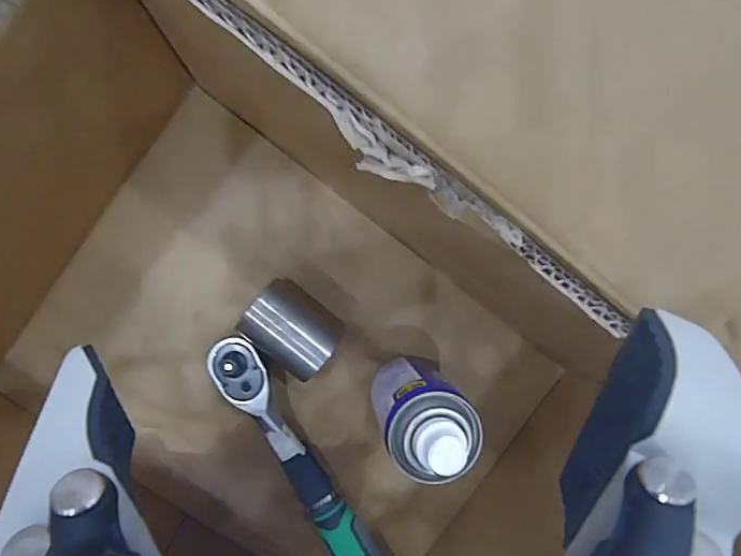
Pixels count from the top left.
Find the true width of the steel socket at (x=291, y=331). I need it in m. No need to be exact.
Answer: 0.05 meters
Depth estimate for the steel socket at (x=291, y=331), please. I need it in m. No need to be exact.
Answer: 0.28 meters
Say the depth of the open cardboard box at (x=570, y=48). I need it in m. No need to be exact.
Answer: 0.14 meters
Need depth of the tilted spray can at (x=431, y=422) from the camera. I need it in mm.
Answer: 221 millimeters
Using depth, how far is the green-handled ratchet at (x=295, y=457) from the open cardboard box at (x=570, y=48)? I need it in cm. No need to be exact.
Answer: 25 centimeters
